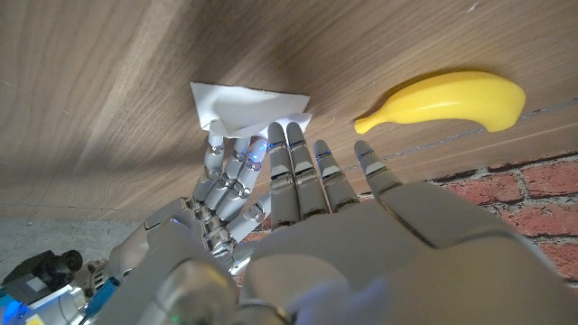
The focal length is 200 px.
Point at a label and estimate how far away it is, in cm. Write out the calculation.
Position in the image: (248, 106)
Edge pixels: (196, 108), (310, 119)
Span in pixels = sqrt((310 - 196)^2 + (119 - 108)^2) = 115 px
Real span: about 11.1 cm
Distance = focal length * real span / span in pixels = 200 * 11.1 / 115 = 19.3 cm
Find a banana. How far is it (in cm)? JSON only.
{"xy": [448, 97], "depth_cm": 16.6}
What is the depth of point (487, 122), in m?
0.188
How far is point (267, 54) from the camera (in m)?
0.141
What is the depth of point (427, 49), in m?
0.147
